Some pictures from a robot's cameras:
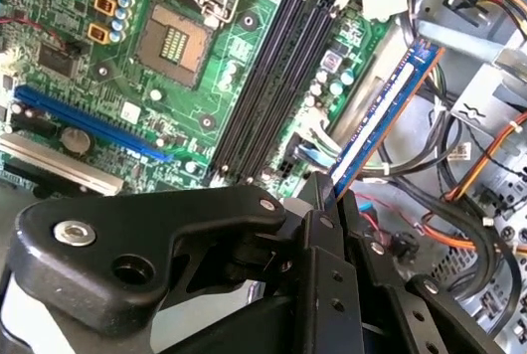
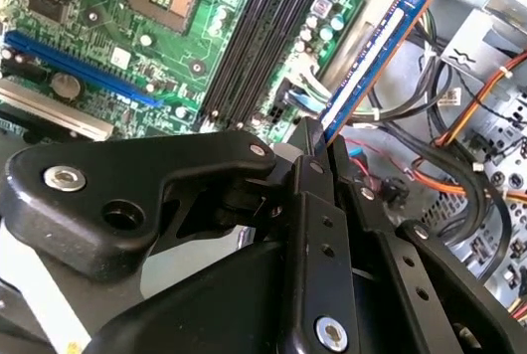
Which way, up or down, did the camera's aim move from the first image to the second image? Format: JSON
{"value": "down"}
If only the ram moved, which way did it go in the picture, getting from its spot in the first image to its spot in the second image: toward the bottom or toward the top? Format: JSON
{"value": "toward the top"}
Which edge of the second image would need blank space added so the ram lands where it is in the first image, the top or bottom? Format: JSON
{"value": "top"}
